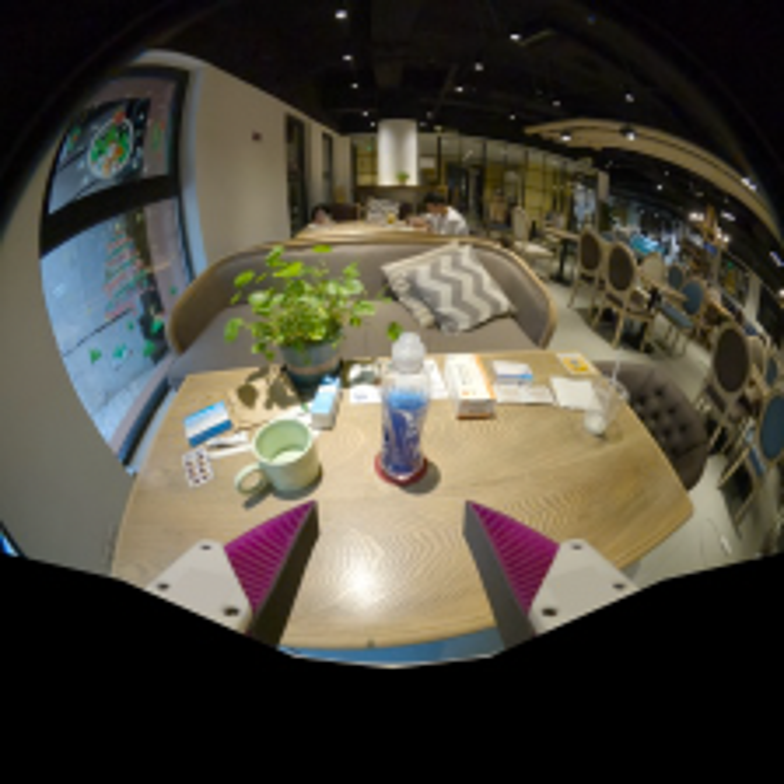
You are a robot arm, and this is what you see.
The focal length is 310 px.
Prompt: If the camera were focused on the potted plant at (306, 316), would switching to the blue bottle at (407, 386) mean focusing farther away?
Response: no

Prompt: Moving straight from the camera at a steady speed, which of the potted plant or the blue bottle at (407, 386) would be reached later?
Response: the potted plant

